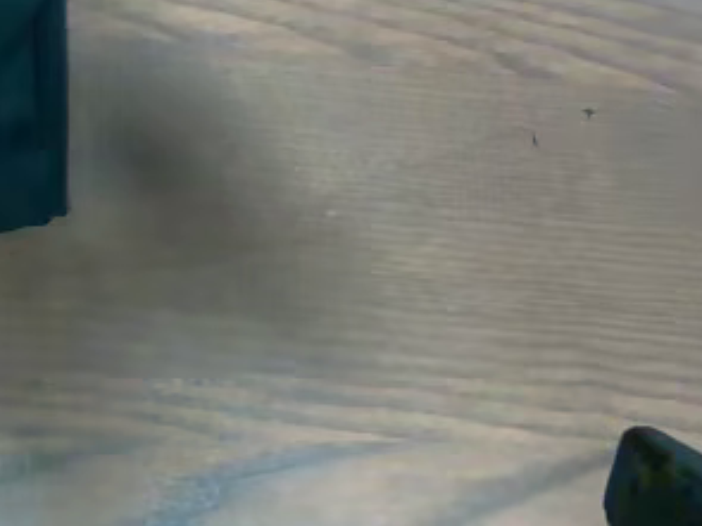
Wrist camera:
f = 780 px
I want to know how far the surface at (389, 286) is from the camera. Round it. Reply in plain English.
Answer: The estimated depth of the surface at (389, 286) from the camera is 35 cm.
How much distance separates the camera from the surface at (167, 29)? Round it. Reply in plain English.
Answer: The surface at (167, 29) has a depth from the camera of 35 cm.
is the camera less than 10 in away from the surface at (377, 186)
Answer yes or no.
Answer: No.
